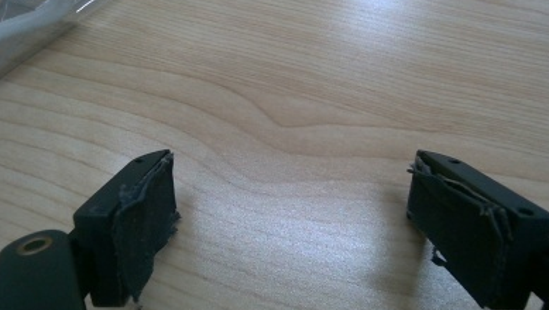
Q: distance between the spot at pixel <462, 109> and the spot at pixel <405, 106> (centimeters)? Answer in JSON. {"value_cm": 2.4}
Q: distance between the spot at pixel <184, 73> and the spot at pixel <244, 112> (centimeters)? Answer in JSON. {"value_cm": 3.5}
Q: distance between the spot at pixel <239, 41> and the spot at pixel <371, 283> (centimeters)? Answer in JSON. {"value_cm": 11.7}
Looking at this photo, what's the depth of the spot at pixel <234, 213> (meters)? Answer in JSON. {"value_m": 0.107}
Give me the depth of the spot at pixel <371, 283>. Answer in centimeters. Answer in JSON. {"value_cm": 9.8}
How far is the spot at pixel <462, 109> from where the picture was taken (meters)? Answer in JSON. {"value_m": 0.130}
